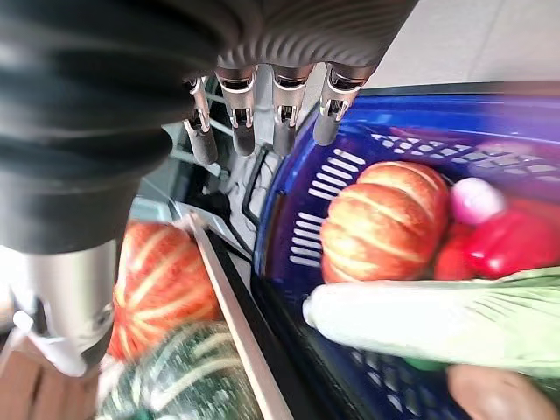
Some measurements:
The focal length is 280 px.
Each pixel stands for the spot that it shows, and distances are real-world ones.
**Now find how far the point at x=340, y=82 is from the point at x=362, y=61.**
0.034 m

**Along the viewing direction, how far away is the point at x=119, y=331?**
0.387 m

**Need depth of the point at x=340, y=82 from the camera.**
0.120 m

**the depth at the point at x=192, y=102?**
0.063 m

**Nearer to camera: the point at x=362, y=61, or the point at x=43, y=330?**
The point at x=43, y=330

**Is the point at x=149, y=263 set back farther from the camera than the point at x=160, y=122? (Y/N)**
Y

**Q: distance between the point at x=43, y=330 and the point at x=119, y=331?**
0.385 m

